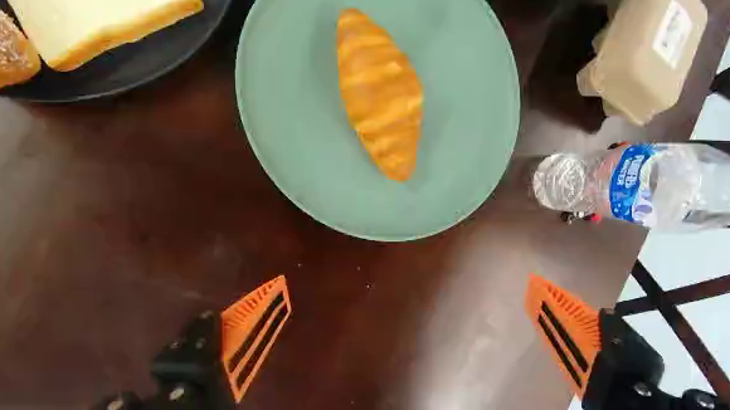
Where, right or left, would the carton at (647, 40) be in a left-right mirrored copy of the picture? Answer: left
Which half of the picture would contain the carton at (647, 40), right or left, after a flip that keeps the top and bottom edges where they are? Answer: left
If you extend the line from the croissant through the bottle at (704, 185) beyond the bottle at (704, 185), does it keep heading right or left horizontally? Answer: right
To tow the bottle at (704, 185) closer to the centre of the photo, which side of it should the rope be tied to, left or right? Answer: left
